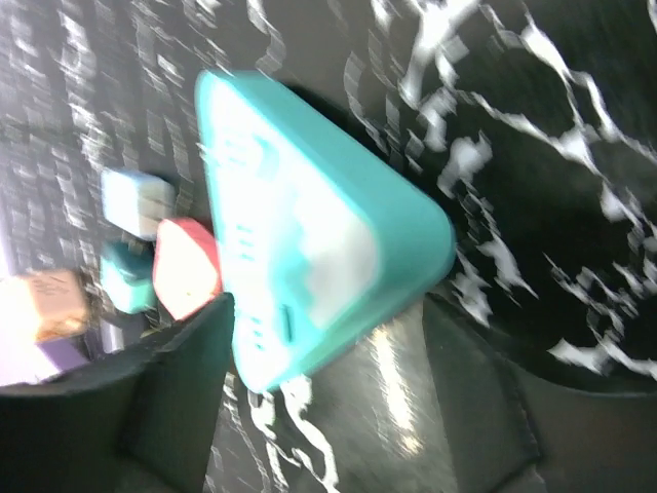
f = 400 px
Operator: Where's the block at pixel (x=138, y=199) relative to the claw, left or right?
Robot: Left
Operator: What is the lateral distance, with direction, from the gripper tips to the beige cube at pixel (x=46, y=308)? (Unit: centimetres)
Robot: Left by 30.2cm
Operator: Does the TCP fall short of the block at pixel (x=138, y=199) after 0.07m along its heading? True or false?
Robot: True
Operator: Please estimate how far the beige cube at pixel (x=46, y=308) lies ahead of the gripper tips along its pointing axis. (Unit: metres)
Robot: 0.145m
